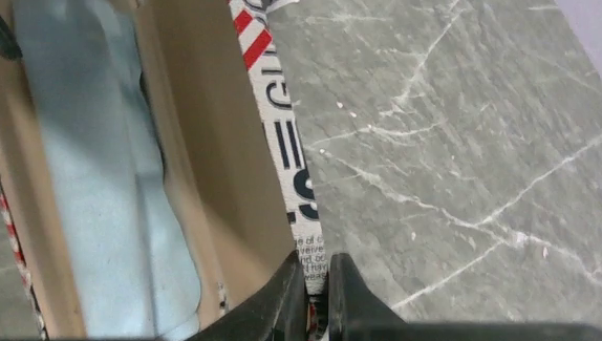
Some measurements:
[INFO] depth reading for the cloth at pixel 97,160: 16.4 centimeters
[INFO] distance between the cloth at pixel 97,160 and the spot at pixel 45,319: 5.5 centimeters
[INFO] depth at the spot at pixel 45,319: 15.3 centimeters
[INFO] dist the spot at pixel 432,308 to the spot at pixel 16,292: 21.4 centimeters
[INFO] camera range to the spot at pixel 522,285: 31.8 centimeters
[INFO] the spot at pixel 16,292 z-depth: 17.6 centimeters
[INFO] the spot at pixel 340,134 observed depth: 27.6 centimeters
